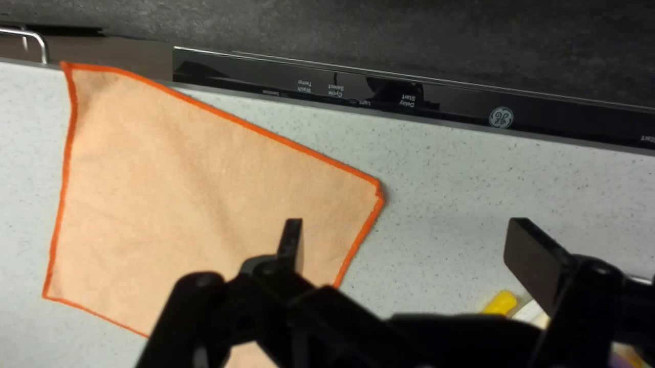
[request] Check whether the distance from the camera to the spot at pixel <89, 296> is below 0.85 m.
[reply] Yes.
[request] Work out which of the spot at pixel <128, 101> and the spot at pixel <231, 308> is closer to the camera.
[reply] spot at pixel <231, 308>
[request] How far does the spot at pixel <72, 295> lie from the point of view of this shot, in metres? Number only.
[reply] 0.406
[request] Please compare the spot at pixel <554, 272> and the spot at pixel <511, 20> and say which is nearer to the camera.
[reply] spot at pixel <554, 272>
